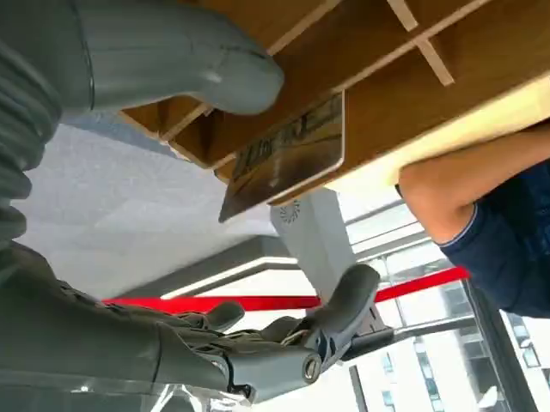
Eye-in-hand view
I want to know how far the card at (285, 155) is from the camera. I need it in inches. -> That's 5.4 inches.
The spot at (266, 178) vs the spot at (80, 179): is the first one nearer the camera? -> yep
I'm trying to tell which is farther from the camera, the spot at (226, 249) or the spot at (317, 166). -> The spot at (226, 249) is farther.
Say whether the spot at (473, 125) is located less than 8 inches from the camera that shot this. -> nope
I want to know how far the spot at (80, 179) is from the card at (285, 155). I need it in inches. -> approx 76.3 inches
